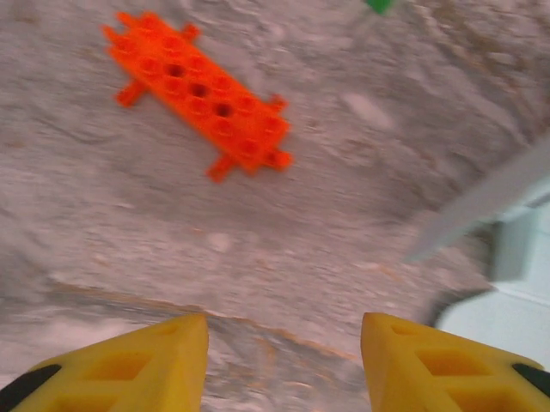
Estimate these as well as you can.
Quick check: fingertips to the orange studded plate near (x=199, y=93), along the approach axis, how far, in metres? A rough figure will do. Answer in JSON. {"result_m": 0.12}
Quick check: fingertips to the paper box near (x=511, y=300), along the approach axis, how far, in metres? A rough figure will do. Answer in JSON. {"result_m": 0.08}
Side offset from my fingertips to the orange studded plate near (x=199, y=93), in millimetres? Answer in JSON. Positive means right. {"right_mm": -45}
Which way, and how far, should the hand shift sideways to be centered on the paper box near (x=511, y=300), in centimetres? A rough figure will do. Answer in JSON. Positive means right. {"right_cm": 13}
